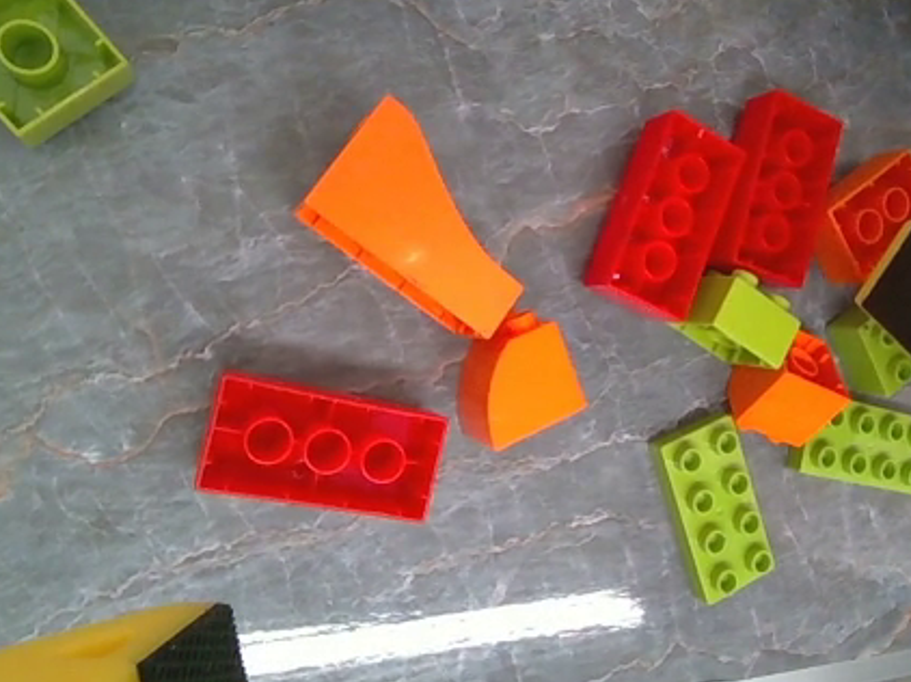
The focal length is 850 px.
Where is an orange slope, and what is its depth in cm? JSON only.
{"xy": [404, 225], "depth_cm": 23.4}
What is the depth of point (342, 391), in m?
0.26
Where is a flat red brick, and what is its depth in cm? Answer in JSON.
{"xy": [318, 447], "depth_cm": 23.8}
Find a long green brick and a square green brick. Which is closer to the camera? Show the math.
Long green brick: at (717, 503), depth ≈ 30.5 cm
Square green brick: at (24, 48), depth ≈ 20.6 cm
Comparison: 20.6 < 30.5
Closer to the camera: square green brick
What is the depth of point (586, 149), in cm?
29.1
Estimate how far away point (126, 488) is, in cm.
23.5
